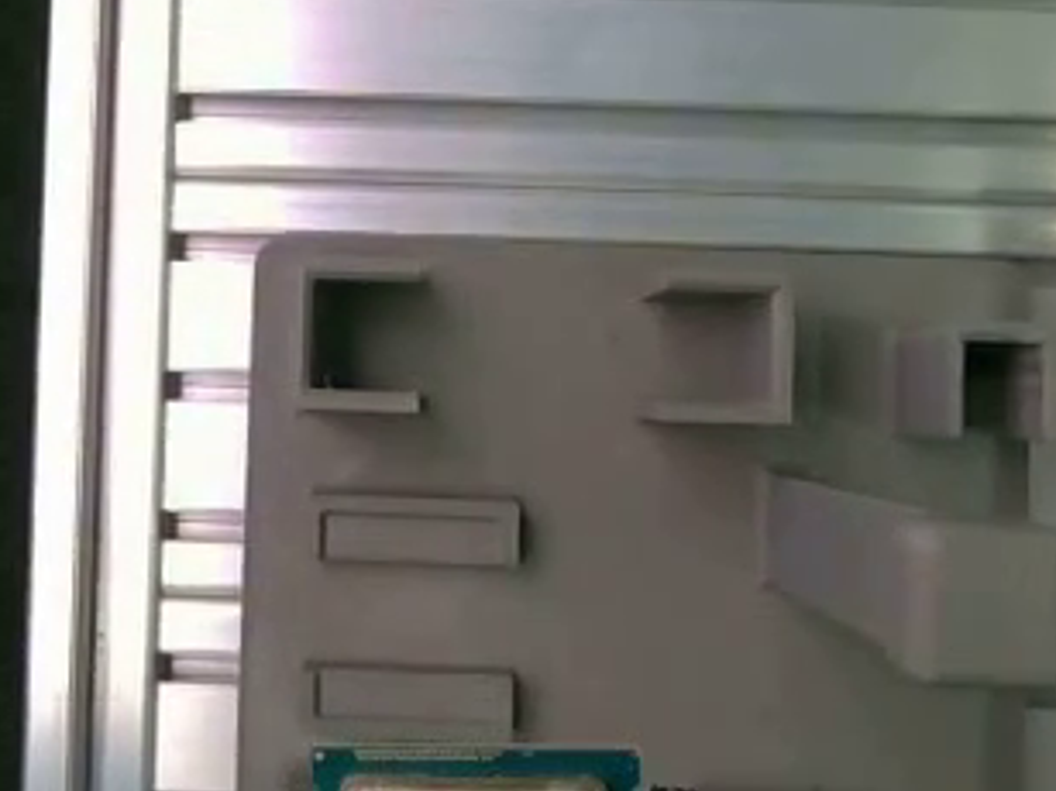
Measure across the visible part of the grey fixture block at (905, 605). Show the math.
Physical span ≈ 2.9 cm
Endpoints: (893, 663), (925, 512)
Span in pixels = sqrt((925 - 893)^2 + (663 - 512)^2) = 154 px
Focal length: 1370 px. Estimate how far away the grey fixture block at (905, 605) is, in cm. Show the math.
Distance from the camera = focal length * physical span / span in pixels = 1370 * 2.9 / 154 = 25.8 cm
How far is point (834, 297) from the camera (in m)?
0.382
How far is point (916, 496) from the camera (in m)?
0.380
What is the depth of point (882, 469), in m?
0.380
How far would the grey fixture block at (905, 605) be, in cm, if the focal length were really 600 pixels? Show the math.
Distance from the camera = focal length * physical span / span in pixels = 600 * 2.9 / 154 = 11.3 cm
